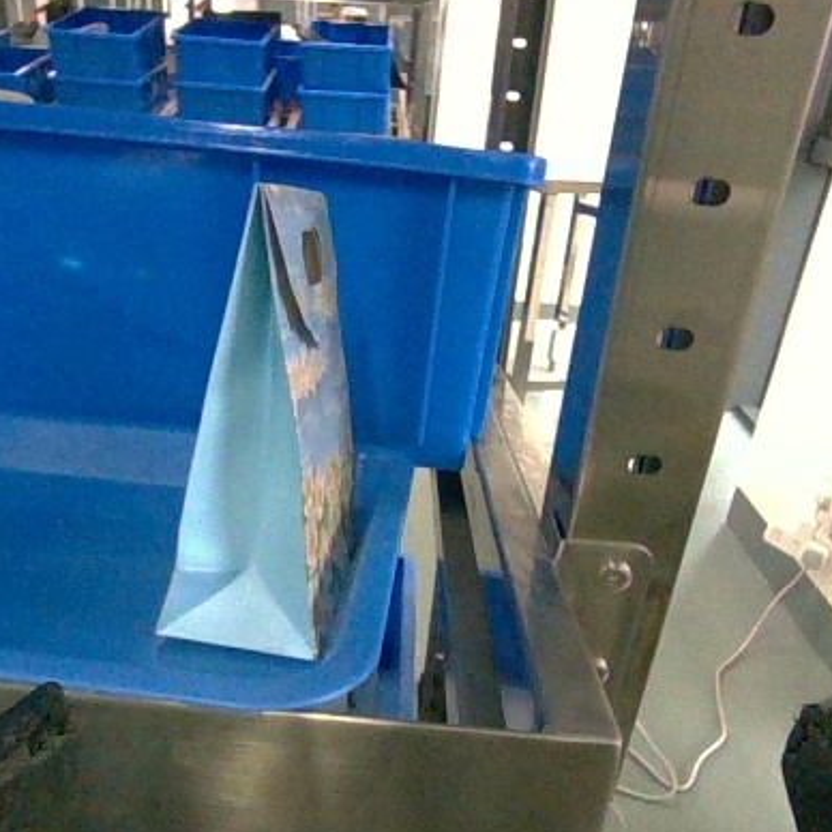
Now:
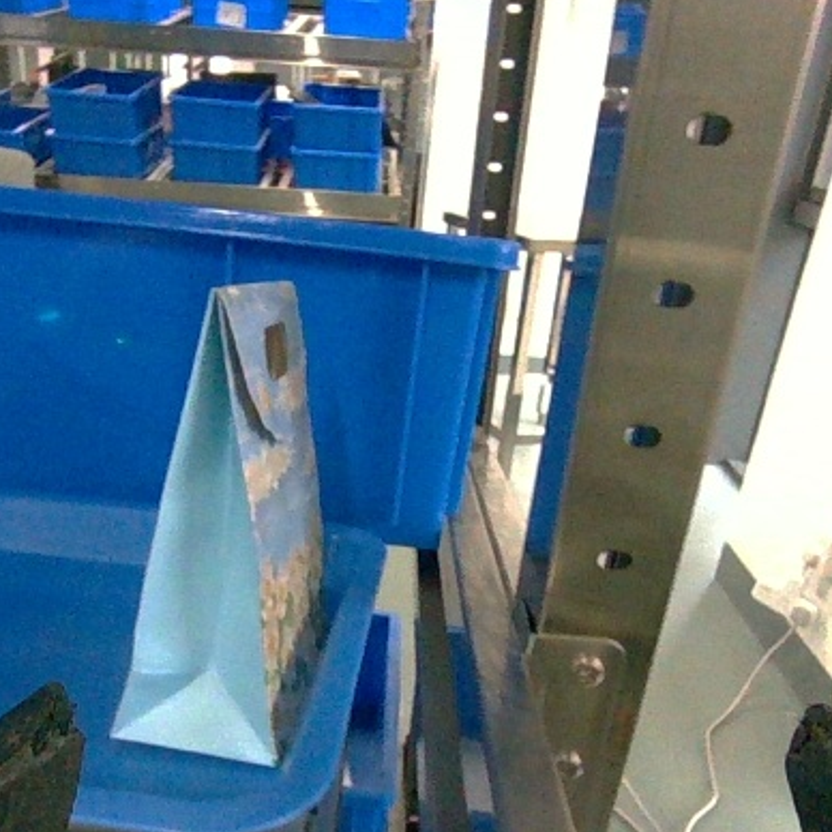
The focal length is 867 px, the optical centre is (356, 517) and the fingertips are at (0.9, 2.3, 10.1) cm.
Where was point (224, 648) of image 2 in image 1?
[265, 547]
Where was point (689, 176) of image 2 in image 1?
[728, 68]
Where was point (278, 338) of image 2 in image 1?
[312, 245]
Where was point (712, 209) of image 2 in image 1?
[751, 102]
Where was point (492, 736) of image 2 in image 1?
[525, 629]
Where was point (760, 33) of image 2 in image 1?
out of view
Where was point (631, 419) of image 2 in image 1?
[664, 321]
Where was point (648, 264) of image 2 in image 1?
[685, 161]
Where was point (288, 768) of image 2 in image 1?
[327, 661]
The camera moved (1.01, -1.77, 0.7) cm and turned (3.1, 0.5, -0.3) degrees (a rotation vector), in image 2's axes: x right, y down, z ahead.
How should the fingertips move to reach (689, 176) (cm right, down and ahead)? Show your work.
In image 1: (728, 68)
Lens distortion: small
Without the rotation = (728, 68) rotated by (-3.1, -0.5, 0.3) degrees = (712, 129)
Shift in y = 129 - 176 = -47 px
Pixels from centre = 129 - 517 = -388 px
Depth = (focal length * move down - pixels from centre * move ahead) / shift = (867 * (-1.77) - (-388) * 0.7) / (-47) = (-1534.59 - (-271.6)) / (-47) = -1262.99 / (-47) = 26.9 cm
Right of the camera = (x - centre x) * depth / focal length = (689 - 356) * 26.9 / 867 = 10.3 cm
Down from the camera = (y - centre y) * depth / focal length = (176 - 517) * 26.9 / 867 = -10.6 cm
Offset = (right, down, depth) - fingertips = (10.3, -10.6, 26.9) - (0.9, 2.3, 10.1) = (9.4, -12.9, 16.8) cm
Between the fingers? no
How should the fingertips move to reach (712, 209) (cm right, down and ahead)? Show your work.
In image 1: (751, 102)
Lens distortion: small
Without the rotation = (751, 102) rotated by (-3.1, -0.5, 0.3) degrees = (735, 162)
Shift in y = 162 - 209 = -47 px
Pixels from centre = 162 - 517 = -355 px
Depth = (focal length * move down - pixels from centre * move ahead) / shift = (867 * (-1.77) - (-355) * 0.7) / (-47) = (-1534.59 - (-248.5)) / (-47) = -1286.09 / (-47) = 27.4 cm
Right of the camera = (x - centre x) * depth / focal length = (712 - 356) * 27.4 / 867 = 11.3 cm
Down from the camera = (y - centre y) * depth / focal length = (209 - 517) * 27.4 / 867 = -9.7 cm
Offset = (right, down, depth) - fingertips = (11.3, -9.7, 27.4) - (0.9, 2.3, 10.1) = (10.4, -12.0, 17.3) cm
Between the fingers? no
